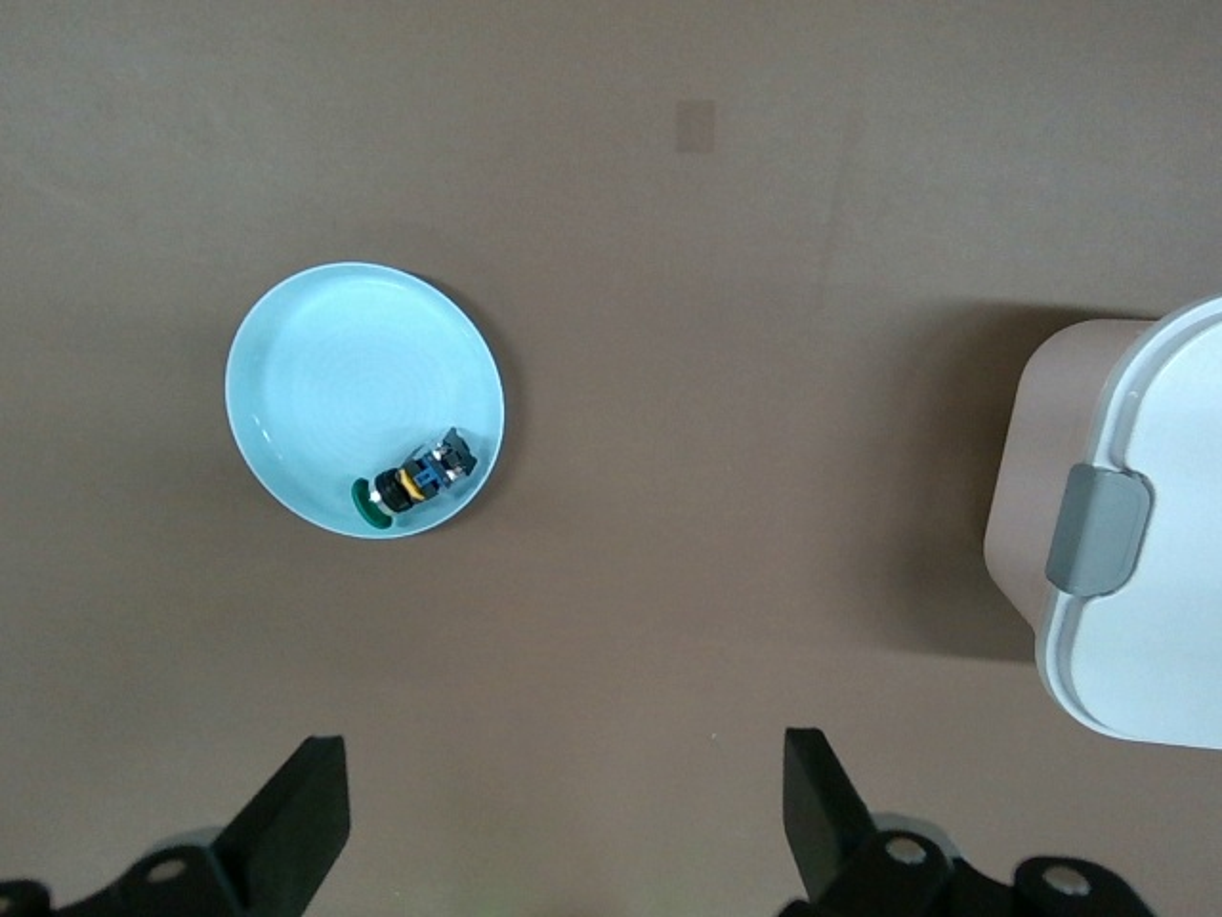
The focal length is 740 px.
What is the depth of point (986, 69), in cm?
43.8
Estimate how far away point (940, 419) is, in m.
0.497
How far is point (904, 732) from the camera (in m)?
0.565
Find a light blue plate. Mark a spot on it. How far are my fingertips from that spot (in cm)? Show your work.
Where the fingertips would meet: pixel (570, 746), depth ≈ 16.4 cm
Light blue plate: pixel (358, 363), depth ≈ 49.4 cm
Forward = object depth − fingertip depth = 49.4 − 16.4 = 33.0 cm
Right of the fingertips ≈ -16.3 cm
Down from the fingertips ≈ -13.1 cm
Straight-line distance = √(forward² + right² + down²) = √(33.0² + (-16.3)² + (-13.1)²) = 39.1 cm
